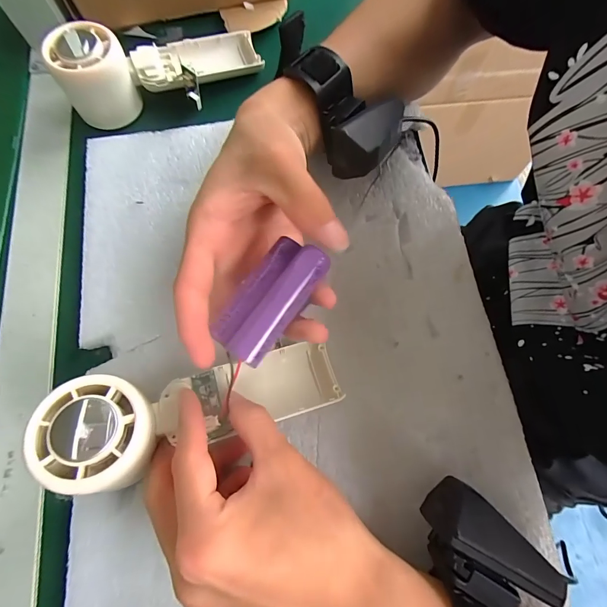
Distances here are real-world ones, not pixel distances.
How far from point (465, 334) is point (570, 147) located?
4.85 inches

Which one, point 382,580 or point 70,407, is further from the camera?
point 70,407

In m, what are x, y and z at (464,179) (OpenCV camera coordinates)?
(0.500, -0.386, 1.102)

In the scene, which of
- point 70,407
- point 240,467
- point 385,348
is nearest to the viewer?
point 70,407

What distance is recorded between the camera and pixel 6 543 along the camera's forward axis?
8.62 inches

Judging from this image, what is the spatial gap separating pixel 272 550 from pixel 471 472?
0.445ft

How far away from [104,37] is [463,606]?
1.384 ft

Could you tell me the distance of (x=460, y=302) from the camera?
24.8cm

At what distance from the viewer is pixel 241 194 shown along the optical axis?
17.9 cm

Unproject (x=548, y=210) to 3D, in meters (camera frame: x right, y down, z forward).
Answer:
(0.161, -0.061, 0.233)

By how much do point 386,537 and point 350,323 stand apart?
0.13 m

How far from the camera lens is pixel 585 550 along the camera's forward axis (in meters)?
0.85

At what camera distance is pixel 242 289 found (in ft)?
0.59

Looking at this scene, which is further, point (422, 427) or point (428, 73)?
point (428, 73)

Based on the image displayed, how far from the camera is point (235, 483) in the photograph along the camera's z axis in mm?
210

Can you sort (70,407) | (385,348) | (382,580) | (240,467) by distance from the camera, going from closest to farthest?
(382,580), (70,407), (240,467), (385,348)

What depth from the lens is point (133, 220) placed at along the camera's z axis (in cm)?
27.2

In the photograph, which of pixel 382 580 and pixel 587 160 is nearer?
pixel 382 580

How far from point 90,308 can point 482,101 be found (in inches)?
36.37

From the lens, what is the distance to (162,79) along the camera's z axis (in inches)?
11.48

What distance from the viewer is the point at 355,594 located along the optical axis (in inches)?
5.90

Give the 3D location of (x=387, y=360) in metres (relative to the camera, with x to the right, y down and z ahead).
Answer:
(0.057, 0.038, 0.239)

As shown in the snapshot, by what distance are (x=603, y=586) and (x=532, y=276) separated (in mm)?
970
